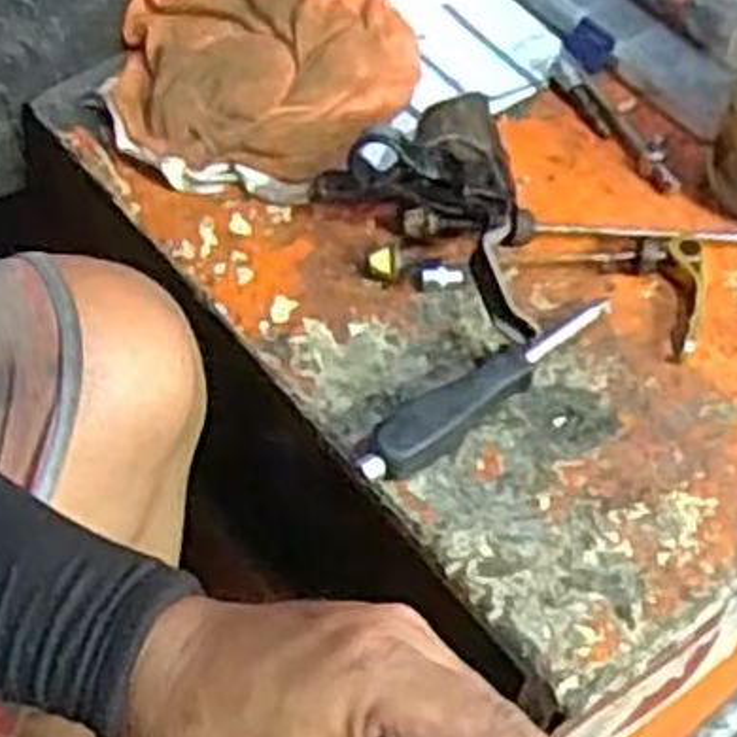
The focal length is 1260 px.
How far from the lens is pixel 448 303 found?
614mm

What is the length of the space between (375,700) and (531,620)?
0.557ft

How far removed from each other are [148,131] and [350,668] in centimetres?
40.1

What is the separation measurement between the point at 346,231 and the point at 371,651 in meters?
0.315

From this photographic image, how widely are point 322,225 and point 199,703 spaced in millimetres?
320

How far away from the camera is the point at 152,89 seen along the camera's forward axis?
68.5 cm

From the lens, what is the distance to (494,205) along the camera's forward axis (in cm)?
61.8

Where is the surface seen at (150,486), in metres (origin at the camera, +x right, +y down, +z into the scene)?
(-0.096, 0.052, 0.547)

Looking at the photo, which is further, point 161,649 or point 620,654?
point 620,654

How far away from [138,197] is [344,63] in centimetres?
13.7

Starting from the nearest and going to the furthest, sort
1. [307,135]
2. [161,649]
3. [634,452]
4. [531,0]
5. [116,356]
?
1. [161,649]
2. [116,356]
3. [634,452]
4. [307,135]
5. [531,0]

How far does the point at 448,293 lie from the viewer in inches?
24.27

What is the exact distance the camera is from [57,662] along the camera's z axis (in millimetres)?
404

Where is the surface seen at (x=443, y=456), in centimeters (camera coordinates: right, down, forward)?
(3.3, 3.9, 55.6)

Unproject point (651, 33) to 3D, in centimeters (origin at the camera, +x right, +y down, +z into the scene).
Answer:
(14.9, -17.7, 69.7)

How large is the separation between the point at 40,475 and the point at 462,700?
0.213 meters

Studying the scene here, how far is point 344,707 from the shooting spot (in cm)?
36.0

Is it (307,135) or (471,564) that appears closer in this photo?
(471,564)

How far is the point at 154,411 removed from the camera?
51.1cm

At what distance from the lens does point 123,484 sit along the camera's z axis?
525 mm

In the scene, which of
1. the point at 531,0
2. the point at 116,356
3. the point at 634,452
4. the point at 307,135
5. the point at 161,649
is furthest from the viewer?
the point at 531,0

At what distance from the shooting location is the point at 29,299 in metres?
0.503

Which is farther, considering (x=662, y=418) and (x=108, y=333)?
(x=662, y=418)
